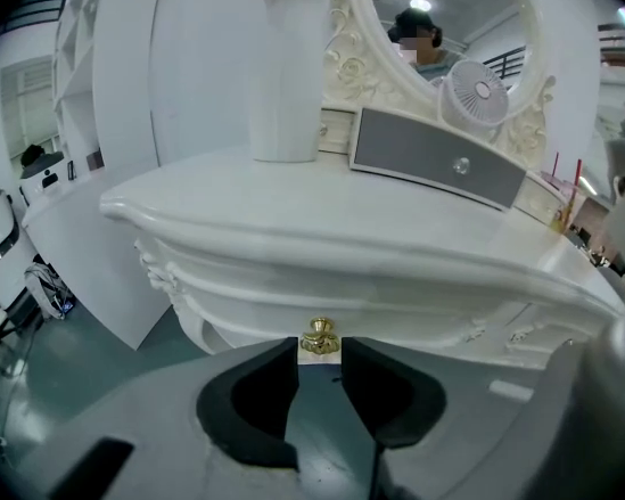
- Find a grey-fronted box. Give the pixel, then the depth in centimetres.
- (436, 157), 15.0 cm
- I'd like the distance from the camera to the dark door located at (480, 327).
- I can't tell, because I don't see any dark door.
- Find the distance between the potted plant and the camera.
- I don't see any potted plant in this image.
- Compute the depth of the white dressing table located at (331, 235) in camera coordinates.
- Approx. 8.3 cm
